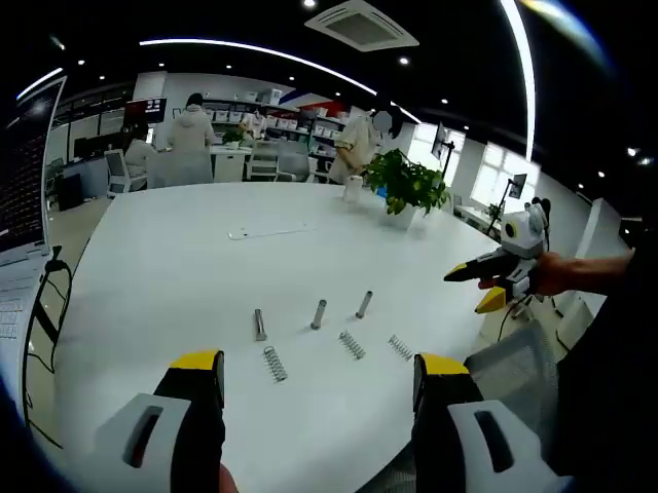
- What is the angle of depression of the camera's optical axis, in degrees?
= 26
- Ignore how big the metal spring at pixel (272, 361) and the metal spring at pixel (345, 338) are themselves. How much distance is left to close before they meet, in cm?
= 11
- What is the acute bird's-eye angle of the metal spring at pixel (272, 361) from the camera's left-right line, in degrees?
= 58
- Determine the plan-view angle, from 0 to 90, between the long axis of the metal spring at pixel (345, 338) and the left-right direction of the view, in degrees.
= 53
